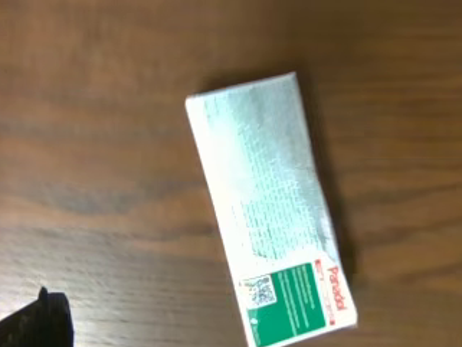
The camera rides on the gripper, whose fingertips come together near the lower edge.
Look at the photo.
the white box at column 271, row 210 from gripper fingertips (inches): 4.5
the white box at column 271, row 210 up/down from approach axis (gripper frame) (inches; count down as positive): 1.4
